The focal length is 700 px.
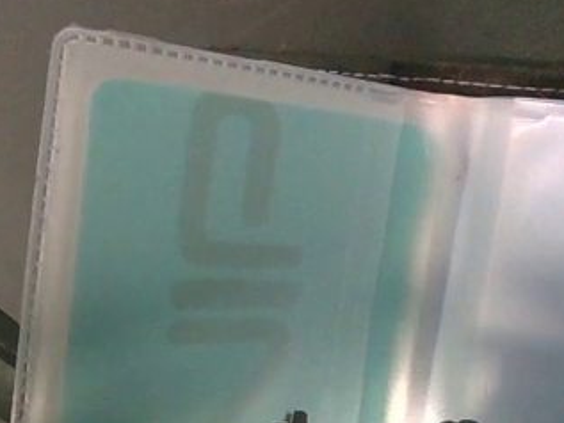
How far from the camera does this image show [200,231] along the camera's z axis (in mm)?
98

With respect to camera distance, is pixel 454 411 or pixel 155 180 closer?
pixel 155 180

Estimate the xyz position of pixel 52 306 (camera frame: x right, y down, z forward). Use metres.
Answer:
(-0.028, 0.012, 0.089)

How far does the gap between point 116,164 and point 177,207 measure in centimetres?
1.0

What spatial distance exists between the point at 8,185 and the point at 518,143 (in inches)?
6.80

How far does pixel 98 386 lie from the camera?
9.4 cm

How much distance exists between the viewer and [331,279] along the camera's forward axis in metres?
0.113

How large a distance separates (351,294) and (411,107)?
0.033m

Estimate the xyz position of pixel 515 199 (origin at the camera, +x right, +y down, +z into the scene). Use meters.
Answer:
(0.036, -0.002, 0.104)

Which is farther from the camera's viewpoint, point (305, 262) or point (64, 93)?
point (305, 262)

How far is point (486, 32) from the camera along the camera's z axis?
11.2cm

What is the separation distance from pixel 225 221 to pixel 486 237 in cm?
4.1

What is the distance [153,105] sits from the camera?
0.298ft

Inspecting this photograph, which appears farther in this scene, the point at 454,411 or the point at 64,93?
the point at 454,411

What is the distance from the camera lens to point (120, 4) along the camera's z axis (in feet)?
0.606

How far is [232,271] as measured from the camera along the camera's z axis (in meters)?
0.102

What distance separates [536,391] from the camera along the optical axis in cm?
10.4

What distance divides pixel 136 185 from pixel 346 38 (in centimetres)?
5.9

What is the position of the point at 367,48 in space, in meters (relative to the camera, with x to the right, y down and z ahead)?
(0.016, -0.030, 0.129)

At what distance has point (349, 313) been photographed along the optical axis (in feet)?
0.382
